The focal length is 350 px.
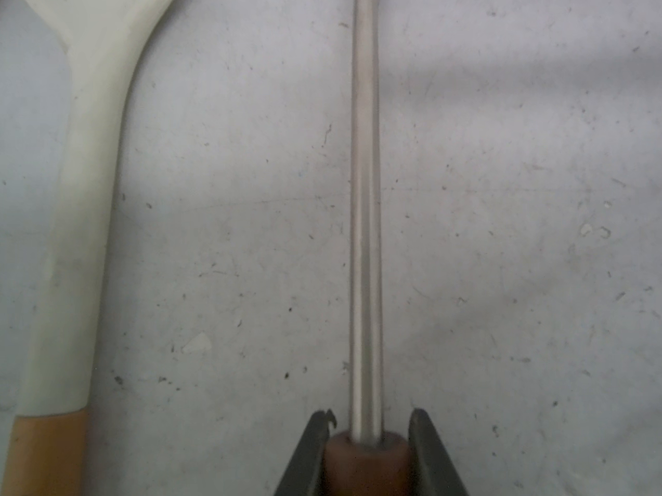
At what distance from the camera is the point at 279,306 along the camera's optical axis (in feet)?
0.357

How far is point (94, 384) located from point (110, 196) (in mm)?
54

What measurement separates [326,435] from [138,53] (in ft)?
0.422

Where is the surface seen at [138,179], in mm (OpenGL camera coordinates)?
(-64, 22, -121)

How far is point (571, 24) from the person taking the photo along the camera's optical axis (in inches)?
4.13

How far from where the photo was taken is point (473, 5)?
11.1 cm

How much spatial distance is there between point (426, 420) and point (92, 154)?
125mm

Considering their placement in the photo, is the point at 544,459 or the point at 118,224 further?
the point at 118,224

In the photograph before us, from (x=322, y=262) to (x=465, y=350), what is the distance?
0.158ft

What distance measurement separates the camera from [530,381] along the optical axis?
0.315 feet

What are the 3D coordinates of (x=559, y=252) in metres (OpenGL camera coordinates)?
(0.067, -0.001, -0.098)

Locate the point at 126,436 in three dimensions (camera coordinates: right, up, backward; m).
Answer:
(-0.060, -0.052, -0.111)

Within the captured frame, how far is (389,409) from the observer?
101 millimetres

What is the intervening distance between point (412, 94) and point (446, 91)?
0.036ft

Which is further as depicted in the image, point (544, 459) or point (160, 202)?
point (160, 202)

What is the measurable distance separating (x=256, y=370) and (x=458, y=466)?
62 millimetres

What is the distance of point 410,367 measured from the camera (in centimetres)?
10.1

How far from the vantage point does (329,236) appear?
10.9 cm

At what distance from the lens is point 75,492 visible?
0.342 ft

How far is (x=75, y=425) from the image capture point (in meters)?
0.106
